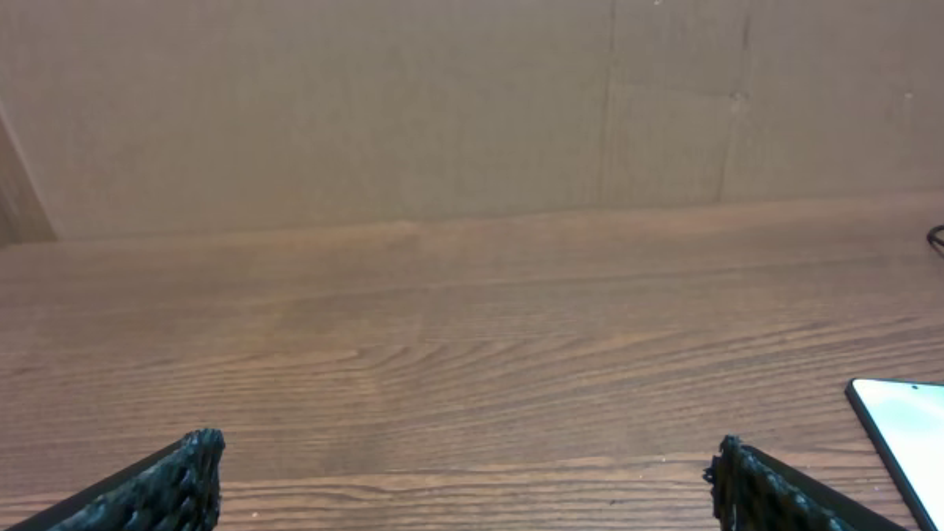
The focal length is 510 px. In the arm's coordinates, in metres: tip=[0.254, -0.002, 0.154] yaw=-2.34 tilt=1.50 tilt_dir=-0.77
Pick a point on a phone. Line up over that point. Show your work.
Phone: at (919, 416)
Where the gripper would land: below the picture
Offset right in the picture ≈ 0.259 m
Offset up in the picture ≈ 0.156 m
Picture right, in the arm's axes = (cos(yaw), sin(yaw)) = (cos(-2.34), sin(-2.34)) = (-0.696, -0.718)
Picture up, in the arm's axes = (-sin(yaw), cos(yaw)) = (0.718, -0.696)
Move = offset right * picture right + offset up * picture up = 0.259 * (-0.696, -0.718) + 0.156 * (0.718, -0.696) = (-0.068, -0.295) m
New position = tip + move = (0.254, -0.002) + (-0.068, -0.295) = (0.186, -0.297) m
Distance to move = sqrt((-0.068)^2 + (-0.295)^2) = 0.303 m
Lined up to begin with (within 0.02 m)? 0.303 >= 0.02, so no
